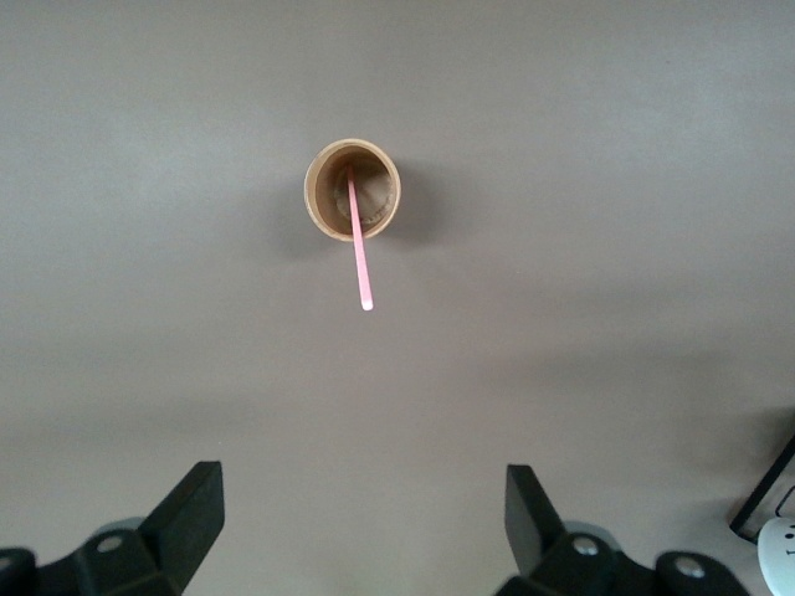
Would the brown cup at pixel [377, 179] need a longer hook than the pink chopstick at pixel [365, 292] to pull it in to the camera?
Yes.
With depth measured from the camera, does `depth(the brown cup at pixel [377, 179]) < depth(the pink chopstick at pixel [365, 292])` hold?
No.
